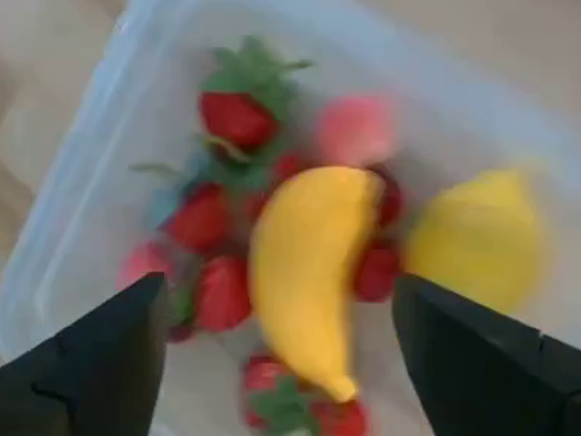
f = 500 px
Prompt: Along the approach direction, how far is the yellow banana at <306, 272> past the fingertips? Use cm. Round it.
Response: Approximately 7 cm

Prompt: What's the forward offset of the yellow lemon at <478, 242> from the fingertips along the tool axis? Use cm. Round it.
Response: Approximately 6 cm

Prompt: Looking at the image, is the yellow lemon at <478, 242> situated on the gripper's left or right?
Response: Right

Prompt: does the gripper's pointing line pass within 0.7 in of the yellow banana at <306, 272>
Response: No

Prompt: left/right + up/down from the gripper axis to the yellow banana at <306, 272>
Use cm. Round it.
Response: 1 cm to the right; 3 cm down

